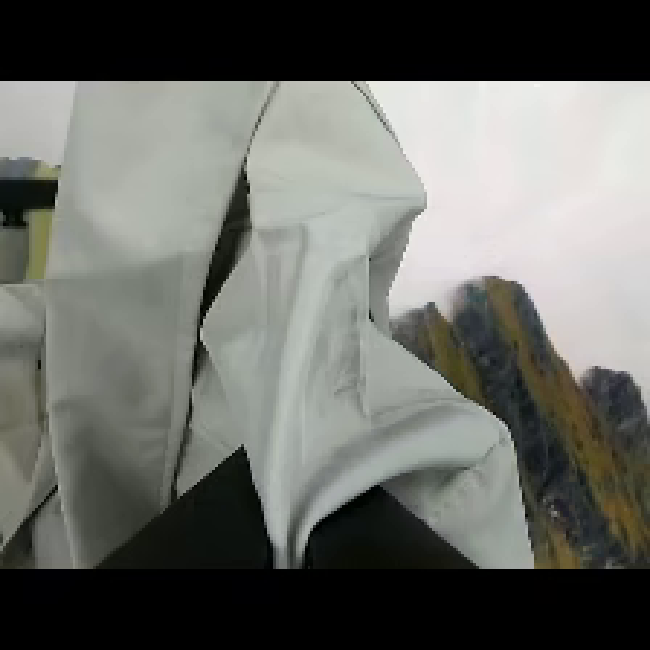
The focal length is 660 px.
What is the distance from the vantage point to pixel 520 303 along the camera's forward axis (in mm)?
551

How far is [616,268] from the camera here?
22.07 inches

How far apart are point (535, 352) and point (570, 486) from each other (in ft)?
0.361

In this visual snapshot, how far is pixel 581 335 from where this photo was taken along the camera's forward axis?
21.16 inches

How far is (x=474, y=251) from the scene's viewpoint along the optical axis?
58.1 centimetres

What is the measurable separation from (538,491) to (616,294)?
193mm

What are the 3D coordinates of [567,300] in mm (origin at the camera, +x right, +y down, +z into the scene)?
(237, -50, 552)

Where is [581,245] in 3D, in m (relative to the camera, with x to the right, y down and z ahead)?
(0.259, -0.100, 0.576)

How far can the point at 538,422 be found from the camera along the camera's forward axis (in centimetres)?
49.8

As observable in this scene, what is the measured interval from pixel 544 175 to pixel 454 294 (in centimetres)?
16.3

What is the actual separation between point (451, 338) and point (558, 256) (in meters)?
0.130

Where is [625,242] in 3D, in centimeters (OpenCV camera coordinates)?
(29.4, -10.2, 57.1)

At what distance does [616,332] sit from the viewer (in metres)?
0.536

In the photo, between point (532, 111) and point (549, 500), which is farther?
point (532, 111)

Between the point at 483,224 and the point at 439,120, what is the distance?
0.125 meters

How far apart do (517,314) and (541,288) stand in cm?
3.6

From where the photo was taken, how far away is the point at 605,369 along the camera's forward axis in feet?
1.714

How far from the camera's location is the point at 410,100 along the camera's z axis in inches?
25.60

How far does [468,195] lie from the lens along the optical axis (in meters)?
0.612
